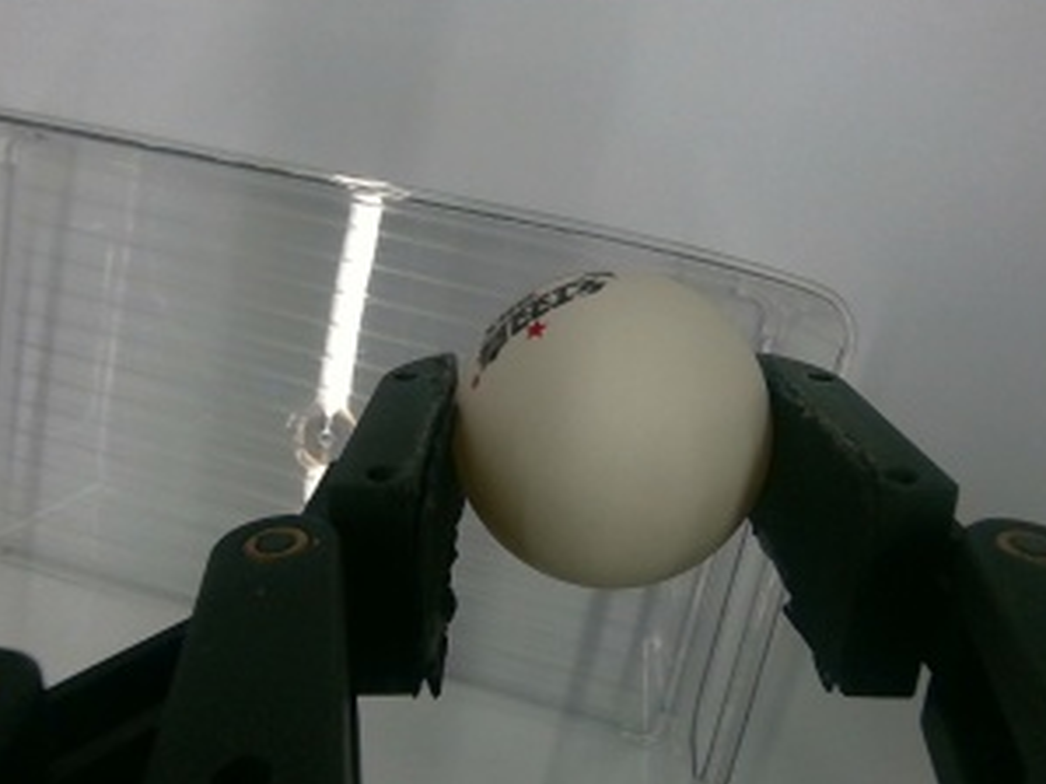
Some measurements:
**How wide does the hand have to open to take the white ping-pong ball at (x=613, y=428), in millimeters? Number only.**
37

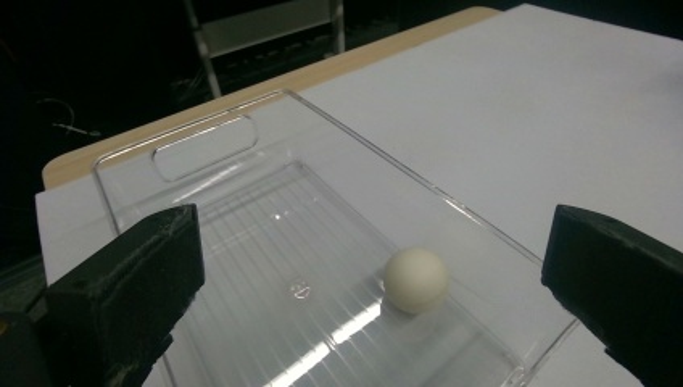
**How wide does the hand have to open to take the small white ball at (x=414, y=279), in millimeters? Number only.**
40

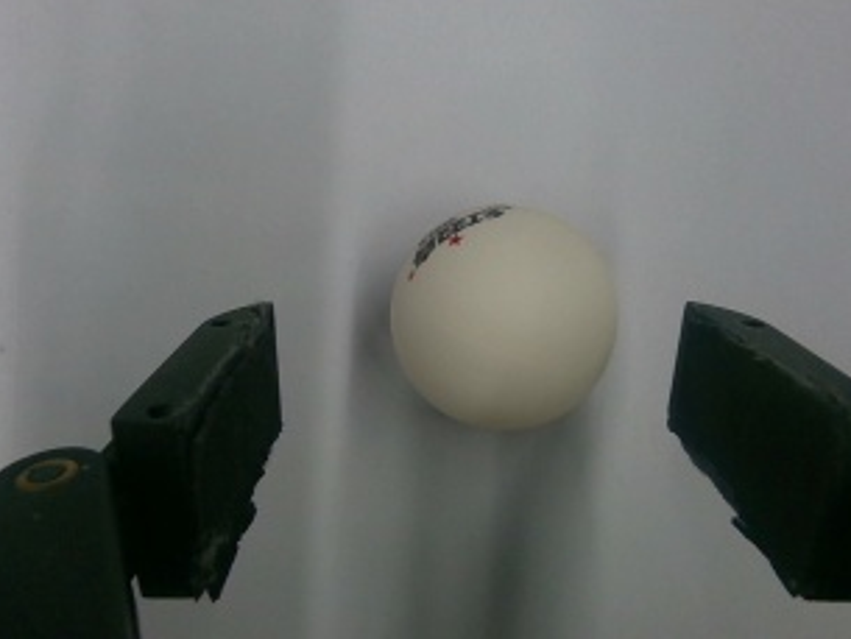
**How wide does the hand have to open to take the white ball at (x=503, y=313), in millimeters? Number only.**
37

